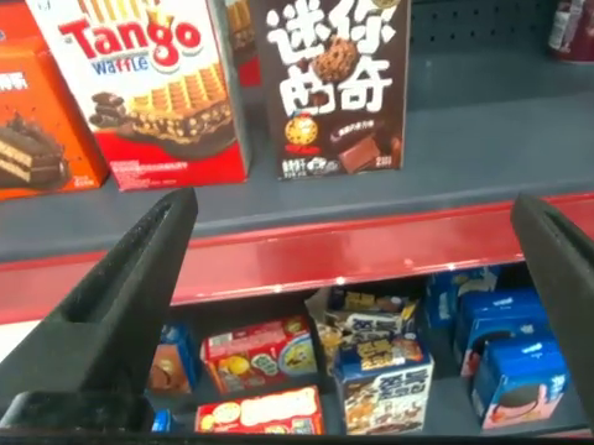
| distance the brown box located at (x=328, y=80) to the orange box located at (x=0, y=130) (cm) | 22.0 |
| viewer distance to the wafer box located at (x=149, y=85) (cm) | 25.7 |
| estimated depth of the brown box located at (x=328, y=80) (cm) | 25.2 |
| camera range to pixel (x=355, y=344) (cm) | 47.5 |
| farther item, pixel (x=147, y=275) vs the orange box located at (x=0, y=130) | orange box located at (x=0, y=130) |
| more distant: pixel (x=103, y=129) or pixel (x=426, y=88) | pixel (x=426, y=88) |
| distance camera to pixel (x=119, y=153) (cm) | 28.6 |
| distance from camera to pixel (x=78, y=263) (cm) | 25.9 |
